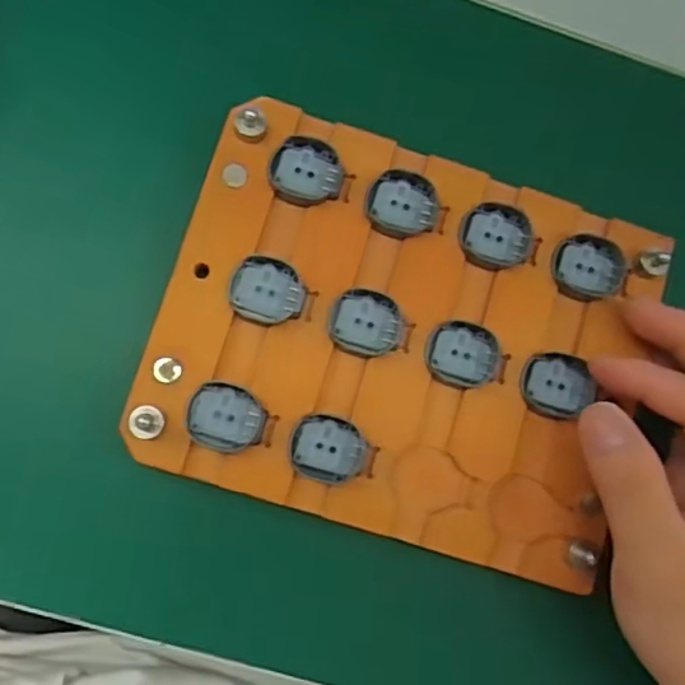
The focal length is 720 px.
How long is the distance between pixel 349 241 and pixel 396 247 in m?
0.019

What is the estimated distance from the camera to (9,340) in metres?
0.278

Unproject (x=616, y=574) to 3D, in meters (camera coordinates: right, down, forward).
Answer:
(0.095, 0.081, 0.248)

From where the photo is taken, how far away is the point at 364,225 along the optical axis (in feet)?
0.936

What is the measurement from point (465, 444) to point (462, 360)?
3.3 cm

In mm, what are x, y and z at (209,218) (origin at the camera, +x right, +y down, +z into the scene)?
(-52, -48, 278)

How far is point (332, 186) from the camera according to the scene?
28.4 cm

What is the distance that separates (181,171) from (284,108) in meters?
0.052

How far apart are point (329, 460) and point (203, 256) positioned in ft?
0.302

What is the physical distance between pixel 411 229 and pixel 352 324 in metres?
0.045

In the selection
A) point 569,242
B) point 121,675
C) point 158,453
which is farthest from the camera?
point 121,675

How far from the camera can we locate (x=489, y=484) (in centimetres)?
28.0

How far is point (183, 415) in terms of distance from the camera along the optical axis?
10.54 inches

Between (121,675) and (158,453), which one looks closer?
(158,453)

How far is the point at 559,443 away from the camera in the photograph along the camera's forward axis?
286 millimetres

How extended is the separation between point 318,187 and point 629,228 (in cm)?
13.1

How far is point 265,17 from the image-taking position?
0.315 metres

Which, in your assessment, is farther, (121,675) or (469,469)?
(121,675)

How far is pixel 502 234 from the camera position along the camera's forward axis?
0.292m

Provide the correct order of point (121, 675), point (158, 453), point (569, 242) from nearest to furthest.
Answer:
point (158, 453) < point (569, 242) < point (121, 675)

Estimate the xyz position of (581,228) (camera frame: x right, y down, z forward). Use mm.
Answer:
(99, -47, 296)

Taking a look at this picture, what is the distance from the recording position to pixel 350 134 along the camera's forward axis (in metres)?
0.291

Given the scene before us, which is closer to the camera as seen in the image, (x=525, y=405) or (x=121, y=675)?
(x=525, y=405)
